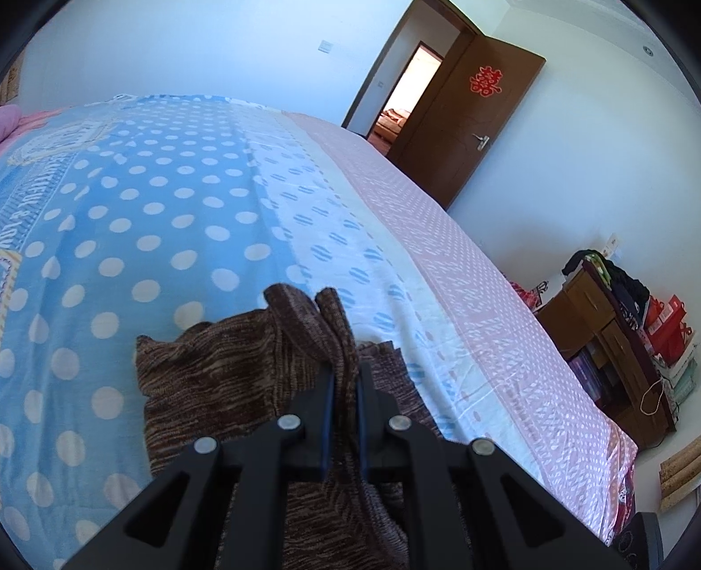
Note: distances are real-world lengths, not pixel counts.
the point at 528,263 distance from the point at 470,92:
1566 millimeters
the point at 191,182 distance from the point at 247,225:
144 millimeters
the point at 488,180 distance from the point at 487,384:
2125 millimeters
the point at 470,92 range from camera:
1786 millimeters
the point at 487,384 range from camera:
331 millimeters
